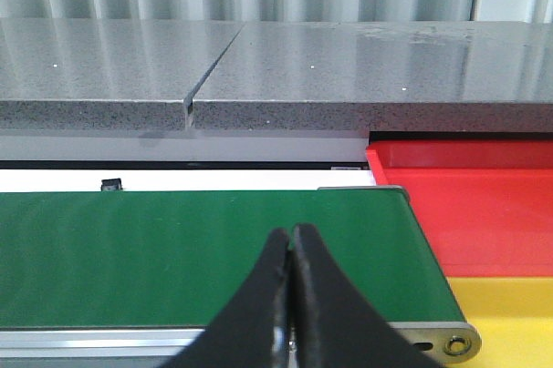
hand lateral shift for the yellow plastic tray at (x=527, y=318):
17.4 cm right.
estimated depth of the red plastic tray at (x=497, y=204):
49.2 cm.
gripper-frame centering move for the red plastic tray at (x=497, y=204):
22.1 cm right, 16.9 cm down.
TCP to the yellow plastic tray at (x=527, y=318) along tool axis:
17.4 cm.
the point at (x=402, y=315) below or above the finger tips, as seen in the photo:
Below.
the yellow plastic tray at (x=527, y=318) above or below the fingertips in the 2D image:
Below.
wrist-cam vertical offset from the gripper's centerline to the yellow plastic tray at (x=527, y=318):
17.5 cm down.
